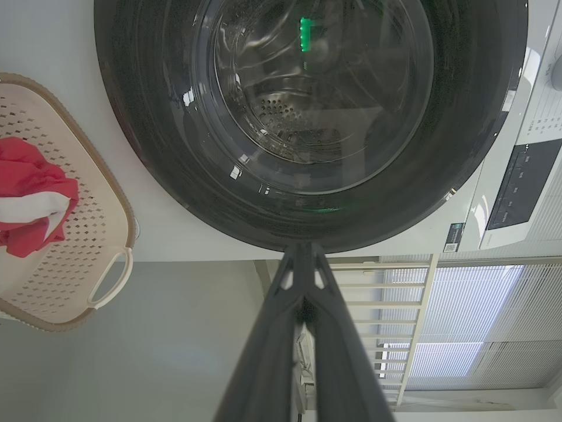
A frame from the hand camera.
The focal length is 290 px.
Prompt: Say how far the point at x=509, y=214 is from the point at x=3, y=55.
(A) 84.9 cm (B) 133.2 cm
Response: (A) 84.9 cm

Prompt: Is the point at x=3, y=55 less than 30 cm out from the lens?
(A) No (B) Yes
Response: (A) No

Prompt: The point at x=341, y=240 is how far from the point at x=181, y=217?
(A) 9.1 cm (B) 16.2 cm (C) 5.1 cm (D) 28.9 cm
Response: (D) 28.9 cm

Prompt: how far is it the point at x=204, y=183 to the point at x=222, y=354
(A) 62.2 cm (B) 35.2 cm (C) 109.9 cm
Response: (C) 109.9 cm

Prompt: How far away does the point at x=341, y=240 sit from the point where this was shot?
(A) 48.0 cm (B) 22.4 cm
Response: (A) 48.0 cm

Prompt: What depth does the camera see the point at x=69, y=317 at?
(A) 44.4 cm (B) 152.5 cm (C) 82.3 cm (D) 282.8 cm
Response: (A) 44.4 cm

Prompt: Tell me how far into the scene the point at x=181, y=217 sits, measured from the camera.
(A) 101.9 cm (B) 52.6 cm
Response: (B) 52.6 cm

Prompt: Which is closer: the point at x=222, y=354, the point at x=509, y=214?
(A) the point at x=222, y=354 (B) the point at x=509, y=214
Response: (B) the point at x=509, y=214

